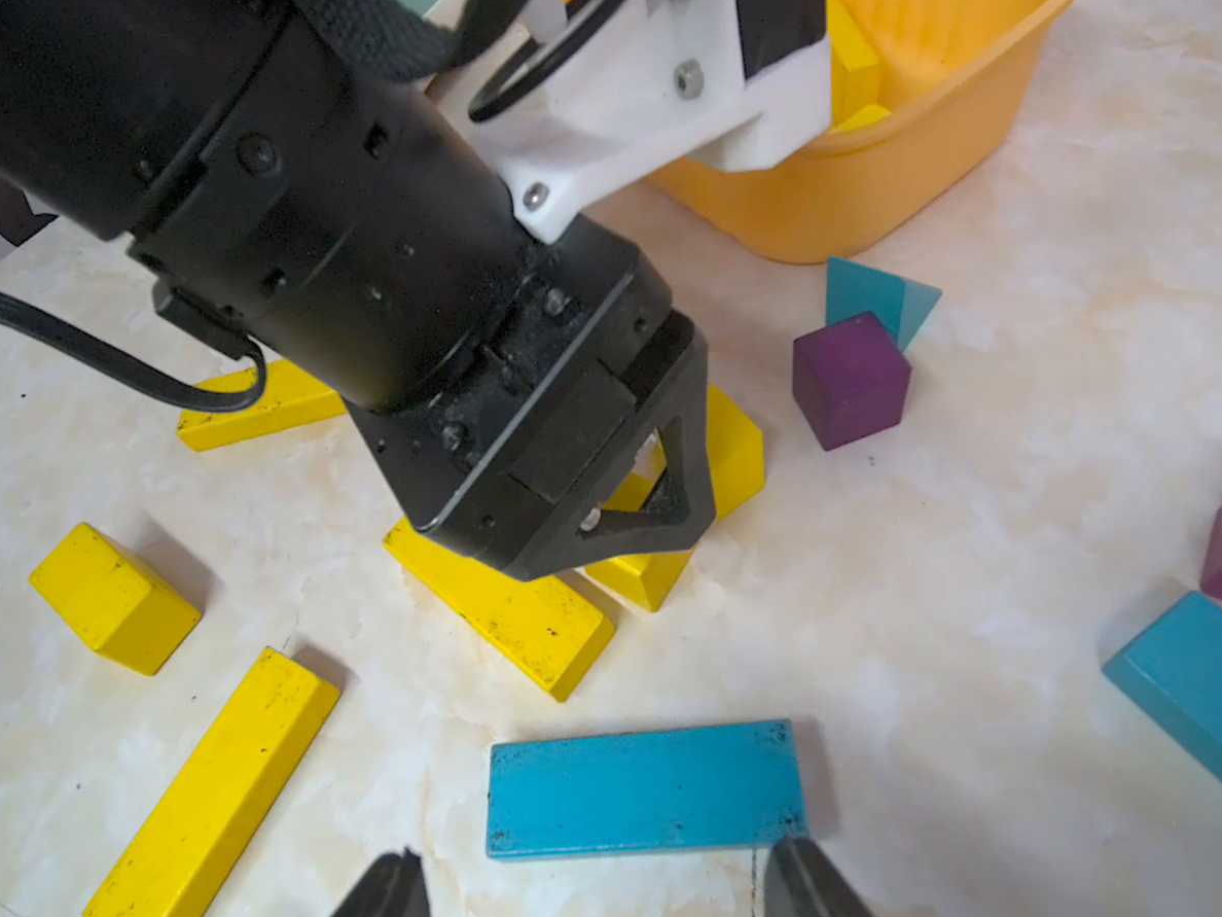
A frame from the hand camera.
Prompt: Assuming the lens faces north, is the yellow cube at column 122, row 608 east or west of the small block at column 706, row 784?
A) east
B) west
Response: B)

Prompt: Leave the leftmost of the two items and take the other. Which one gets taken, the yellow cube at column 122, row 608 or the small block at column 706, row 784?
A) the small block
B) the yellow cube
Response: A)

